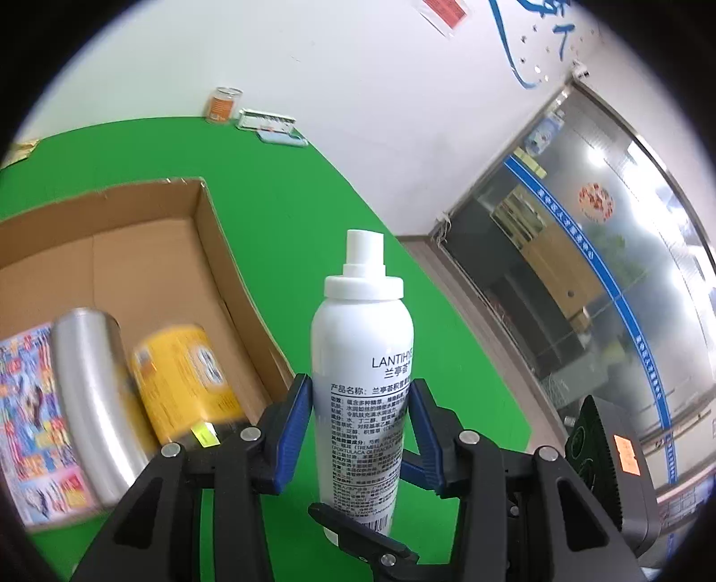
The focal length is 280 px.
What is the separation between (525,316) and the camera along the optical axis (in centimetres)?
209.5

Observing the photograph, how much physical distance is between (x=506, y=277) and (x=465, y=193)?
0.813m

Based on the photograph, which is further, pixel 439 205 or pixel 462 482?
pixel 439 205

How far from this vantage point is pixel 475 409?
489 mm

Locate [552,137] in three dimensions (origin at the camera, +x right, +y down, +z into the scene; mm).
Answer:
(1555, -1381, 1480)

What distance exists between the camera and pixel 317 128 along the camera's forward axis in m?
0.917

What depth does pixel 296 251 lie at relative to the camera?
492 millimetres

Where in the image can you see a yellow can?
(184, 381)

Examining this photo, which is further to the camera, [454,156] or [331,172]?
[454,156]

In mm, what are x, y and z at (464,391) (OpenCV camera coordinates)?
(208, 163, 502)

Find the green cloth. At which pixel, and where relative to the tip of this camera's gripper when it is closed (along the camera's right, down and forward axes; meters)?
(287,215), offset (-0.150, -0.230, 0.408)

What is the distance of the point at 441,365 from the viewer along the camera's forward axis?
1.675 ft

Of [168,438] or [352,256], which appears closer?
[352,256]

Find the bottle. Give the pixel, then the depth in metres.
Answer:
(363, 381), 0.112 metres

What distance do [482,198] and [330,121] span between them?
1696 millimetres

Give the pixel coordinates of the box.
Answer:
(210,233)

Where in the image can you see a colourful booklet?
(31,430)

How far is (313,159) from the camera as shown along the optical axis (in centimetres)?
76.6

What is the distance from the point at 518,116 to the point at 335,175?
175.6 centimetres

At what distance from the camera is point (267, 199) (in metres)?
0.540

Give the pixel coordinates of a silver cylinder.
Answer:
[94,394]

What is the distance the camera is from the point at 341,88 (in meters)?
0.791

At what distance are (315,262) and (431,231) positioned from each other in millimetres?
2150
